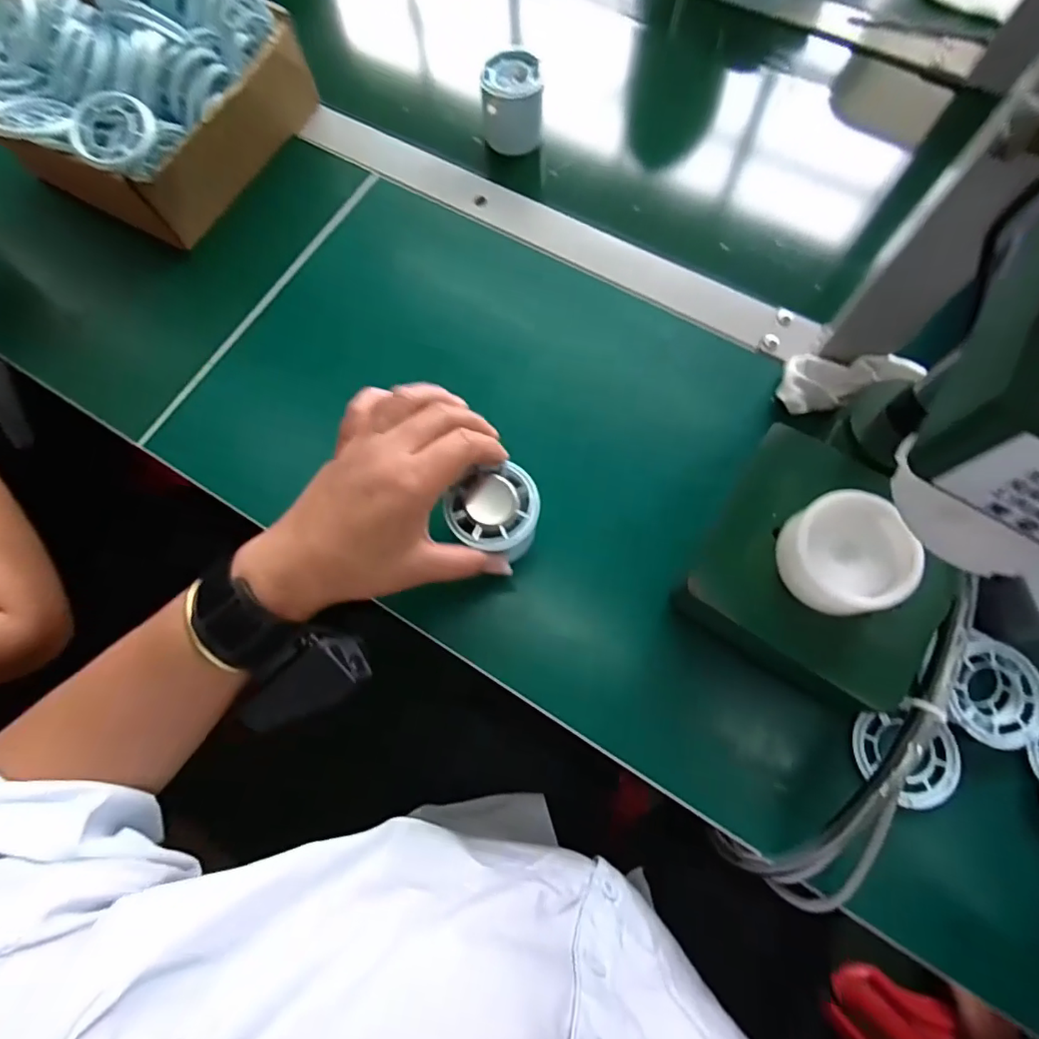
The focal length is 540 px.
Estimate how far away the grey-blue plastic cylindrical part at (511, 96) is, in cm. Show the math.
Edges: (513, 47), (512, 157)
Actual size ≈ 9.2 cm
Apparent size = √((513 - 512)² + (157 - 47)²) = 110 px
Depth = focal length · actual size / apparent size = 540 · 9.2 / 110 = 45.2 cm
